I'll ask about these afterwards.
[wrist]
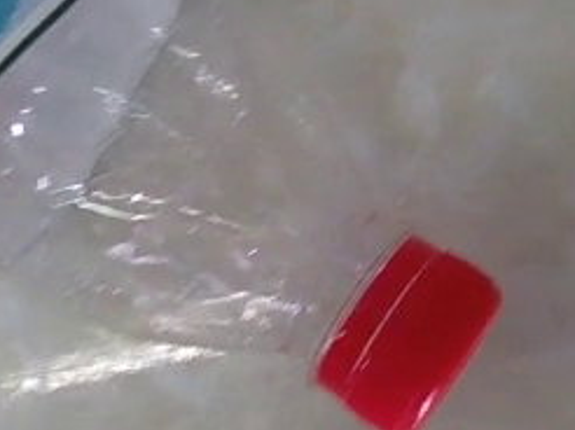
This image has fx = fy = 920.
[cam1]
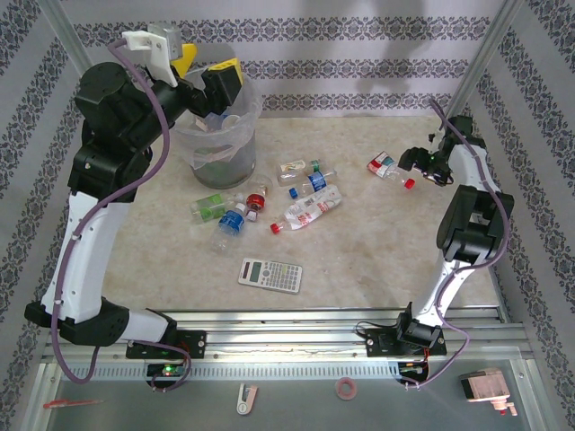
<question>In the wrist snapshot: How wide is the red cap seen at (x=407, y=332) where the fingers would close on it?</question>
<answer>0.02 m</answer>
